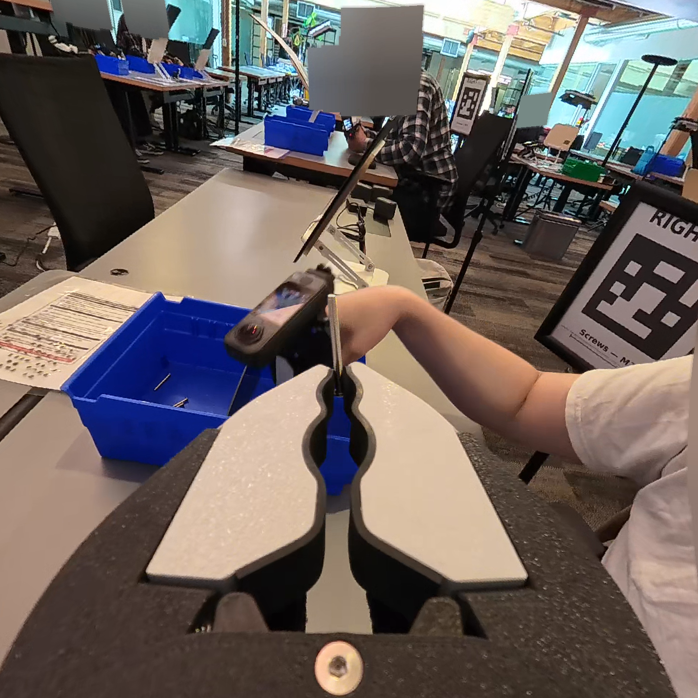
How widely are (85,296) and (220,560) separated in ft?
2.440

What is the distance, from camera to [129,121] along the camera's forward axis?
364.8 centimetres

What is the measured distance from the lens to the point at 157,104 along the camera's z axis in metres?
4.386

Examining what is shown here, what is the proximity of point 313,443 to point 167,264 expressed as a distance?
3.004 feet

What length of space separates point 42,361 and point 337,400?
39.2 cm

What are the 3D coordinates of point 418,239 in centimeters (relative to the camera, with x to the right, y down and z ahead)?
(38.5, -59.4, 230.6)

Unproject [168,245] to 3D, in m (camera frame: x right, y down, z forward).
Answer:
(-0.439, -0.242, 0.979)

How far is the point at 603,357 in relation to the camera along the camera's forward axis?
2.410 ft

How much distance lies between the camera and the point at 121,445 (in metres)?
0.389

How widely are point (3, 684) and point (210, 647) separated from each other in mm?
27

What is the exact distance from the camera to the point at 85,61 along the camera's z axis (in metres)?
1.165

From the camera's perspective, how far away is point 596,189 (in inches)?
164.14

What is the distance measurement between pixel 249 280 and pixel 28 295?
400 mm

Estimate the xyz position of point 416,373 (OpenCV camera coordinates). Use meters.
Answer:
(0.115, 0.047, 0.677)

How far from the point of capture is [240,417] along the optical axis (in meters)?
0.098

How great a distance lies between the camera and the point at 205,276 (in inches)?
34.48

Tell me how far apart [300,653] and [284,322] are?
1.026 feet

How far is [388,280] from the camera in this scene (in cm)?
108.3
